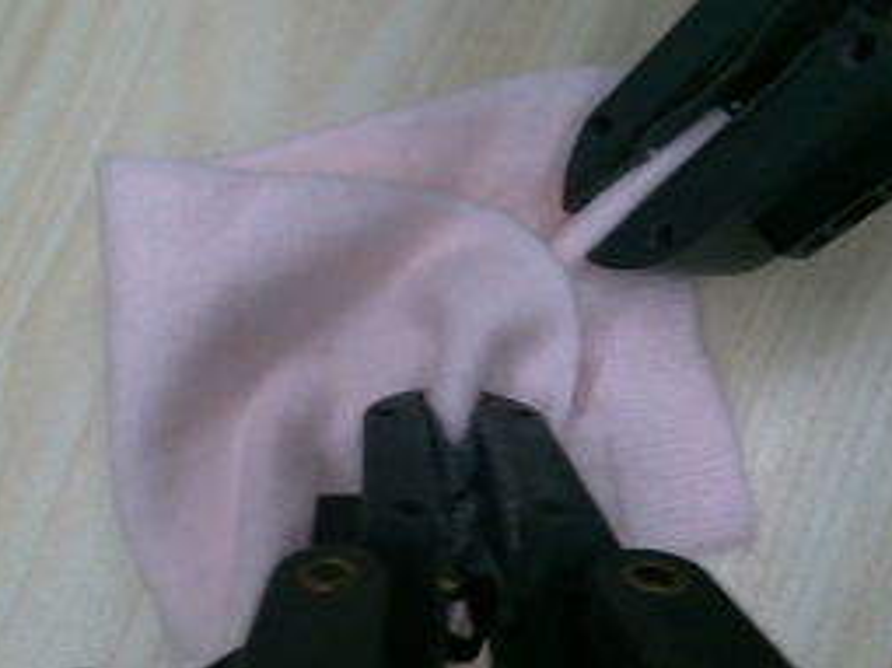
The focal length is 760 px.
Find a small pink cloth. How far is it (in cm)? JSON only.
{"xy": [348, 267], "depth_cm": 9.7}
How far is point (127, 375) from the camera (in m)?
0.093
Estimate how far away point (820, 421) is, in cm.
11.3
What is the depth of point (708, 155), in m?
0.089
